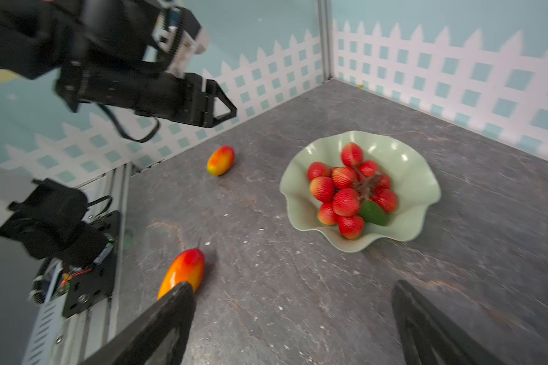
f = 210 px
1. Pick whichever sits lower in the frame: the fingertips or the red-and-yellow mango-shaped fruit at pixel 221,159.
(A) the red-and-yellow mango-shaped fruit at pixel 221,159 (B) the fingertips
(B) the fingertips
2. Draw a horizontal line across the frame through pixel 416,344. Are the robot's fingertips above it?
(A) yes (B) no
(A) yes
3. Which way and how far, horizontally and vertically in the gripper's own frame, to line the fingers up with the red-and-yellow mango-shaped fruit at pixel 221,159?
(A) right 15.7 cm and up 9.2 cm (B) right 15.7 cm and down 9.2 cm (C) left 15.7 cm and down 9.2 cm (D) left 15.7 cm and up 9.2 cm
(C) left 15.7 cm and down 9.2 cm
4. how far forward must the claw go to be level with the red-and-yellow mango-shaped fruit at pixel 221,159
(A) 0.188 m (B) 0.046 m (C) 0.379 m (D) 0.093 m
(C) 0.379 m
